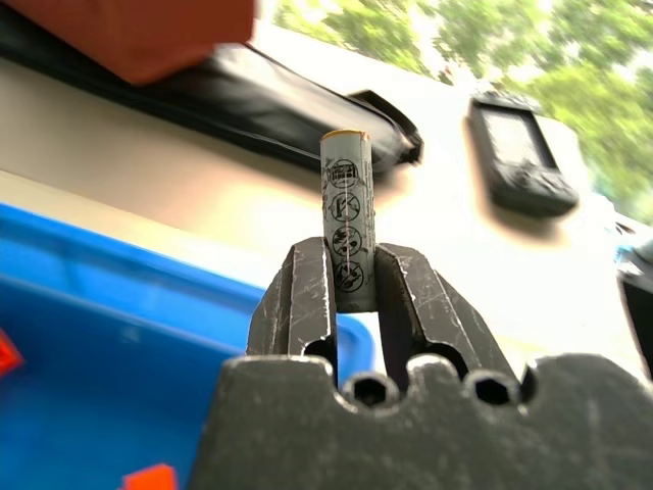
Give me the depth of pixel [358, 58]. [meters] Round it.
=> 0.51 m
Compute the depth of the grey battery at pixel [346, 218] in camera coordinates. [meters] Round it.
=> 0.10 m
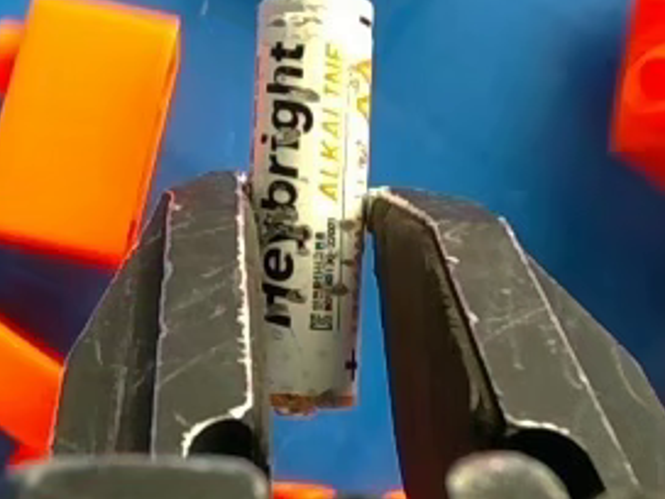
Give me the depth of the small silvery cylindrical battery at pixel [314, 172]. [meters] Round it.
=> 0.11 m
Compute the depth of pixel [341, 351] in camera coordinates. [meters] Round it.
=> 0.11 m
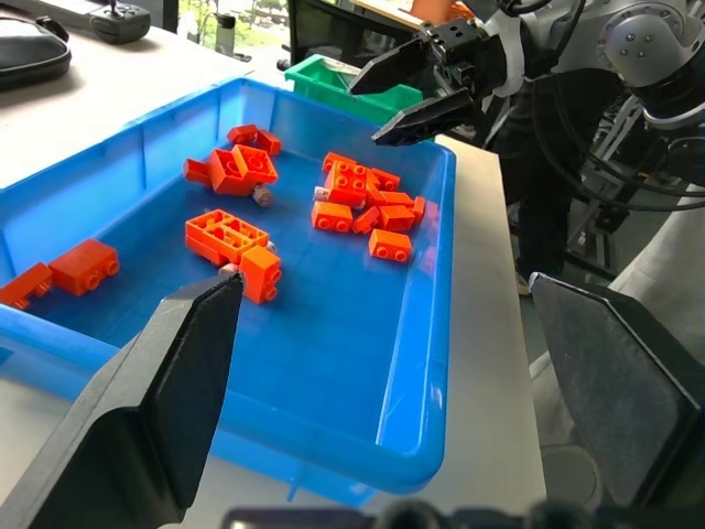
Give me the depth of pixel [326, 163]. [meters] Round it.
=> 0.45 m
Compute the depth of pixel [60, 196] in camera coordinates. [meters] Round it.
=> 0.24 m
